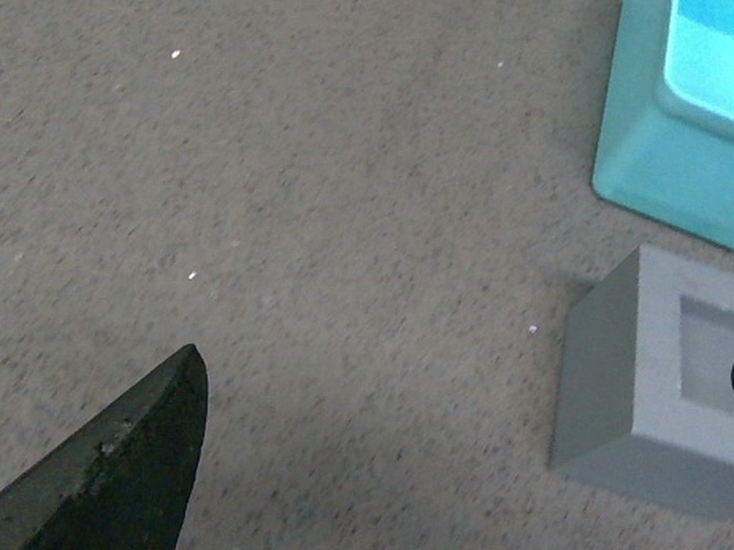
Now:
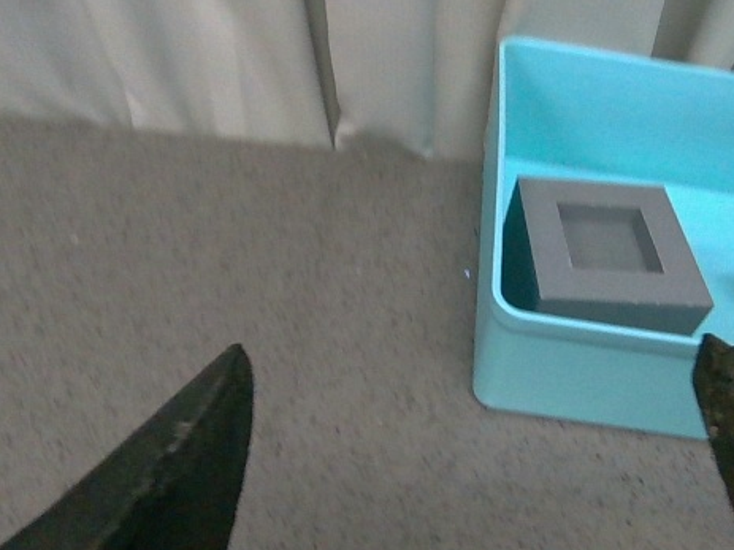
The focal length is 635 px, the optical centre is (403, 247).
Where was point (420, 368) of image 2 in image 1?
[548, 156]
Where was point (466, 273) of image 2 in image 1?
[596, 89]
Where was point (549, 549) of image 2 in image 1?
hidden
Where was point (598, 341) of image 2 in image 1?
out of view
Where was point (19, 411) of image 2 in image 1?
[207, 107]
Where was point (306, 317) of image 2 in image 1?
[453, 91]
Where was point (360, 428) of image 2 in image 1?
[493, 189]
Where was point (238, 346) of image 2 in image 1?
on the gripper
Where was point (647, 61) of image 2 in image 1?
out of view
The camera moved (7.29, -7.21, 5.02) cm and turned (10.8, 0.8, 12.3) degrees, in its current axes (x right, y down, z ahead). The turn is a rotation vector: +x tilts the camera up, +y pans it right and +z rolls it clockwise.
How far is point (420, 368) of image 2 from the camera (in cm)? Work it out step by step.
Same point in image 1: (548, 156)
Lens distortion: small
Corrected for the turn = (548, 156) rotated by (-10.8, -0.8, -12.3) degrees = (527, 248)
Shift in y = 248 - 368 = -120 px
Pixels from centre = 248 - 247 = 1 px
Depth = (focal length * move down - pixels from centre * move ahead) / shift = (635 * (-7.21) - 1 * 5.02) / (-120) = (-4578.35 - 5.02) / (-120) = -4583.37 / (-120) = 38.2 cm
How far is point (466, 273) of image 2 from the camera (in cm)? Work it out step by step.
Same point in image 1: (596, 89)
Lens distortion: small
Corrected for the turn = (596, 89) rotated by (-10.8, -0.8, -12.3) degrees = (556, 177)
Shift in y = 177 - 273 = -96 px
Pixels from centre = 177 - 247 = -70 px
Depth = (focal length * move down - pixels from centre * move ahead) / shift = (635 * (-7.21) - (-70) * 5.02) / (-96) = (-4578.35 - (-351.4)) / (-96) = -4226.95 / (-96) = 44.0 cm
